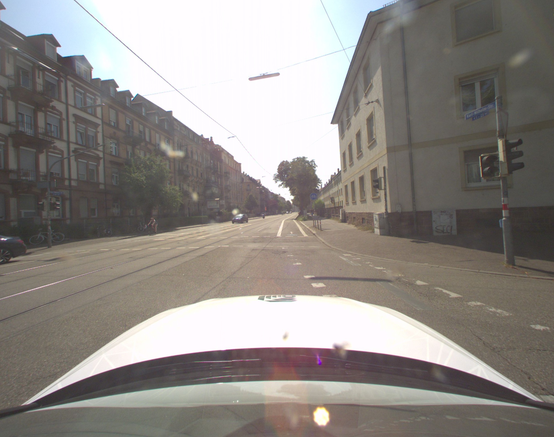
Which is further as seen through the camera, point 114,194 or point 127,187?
point 114,194

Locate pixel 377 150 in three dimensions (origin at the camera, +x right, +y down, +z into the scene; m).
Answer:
(5.26, -3.54, 12.03)

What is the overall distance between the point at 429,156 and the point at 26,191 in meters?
28.0

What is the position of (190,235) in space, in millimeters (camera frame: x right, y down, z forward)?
(-6913, 1341, 18284)

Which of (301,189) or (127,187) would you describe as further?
(301,189)

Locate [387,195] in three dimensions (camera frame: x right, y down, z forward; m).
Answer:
(5.30, -1.12, 11.14)

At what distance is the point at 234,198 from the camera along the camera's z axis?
3042 inches

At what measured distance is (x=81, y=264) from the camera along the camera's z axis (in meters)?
8.56

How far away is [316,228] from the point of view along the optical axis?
17845mm

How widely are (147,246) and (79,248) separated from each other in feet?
17.3

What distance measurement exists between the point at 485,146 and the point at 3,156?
98.4 feet

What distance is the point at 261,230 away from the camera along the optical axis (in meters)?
19.2

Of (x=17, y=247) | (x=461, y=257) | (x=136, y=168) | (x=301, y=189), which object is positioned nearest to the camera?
(x=461, y=257)

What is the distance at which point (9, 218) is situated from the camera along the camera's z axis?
17.1 m

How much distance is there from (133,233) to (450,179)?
84.9 feet

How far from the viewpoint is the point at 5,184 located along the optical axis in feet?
55.2

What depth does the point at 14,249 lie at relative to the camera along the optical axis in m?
9.27

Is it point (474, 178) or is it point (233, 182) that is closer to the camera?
point (474, 178)

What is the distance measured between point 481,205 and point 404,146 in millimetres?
3788

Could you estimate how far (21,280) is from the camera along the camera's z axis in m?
6.54

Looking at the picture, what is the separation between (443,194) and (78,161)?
99.1ft

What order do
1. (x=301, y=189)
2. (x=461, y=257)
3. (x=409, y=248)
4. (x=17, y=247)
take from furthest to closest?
(x=301, y=189) → (x=17, y=247) → (x=409, y=248) → (x=461, y=257)

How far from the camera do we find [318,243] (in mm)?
11402
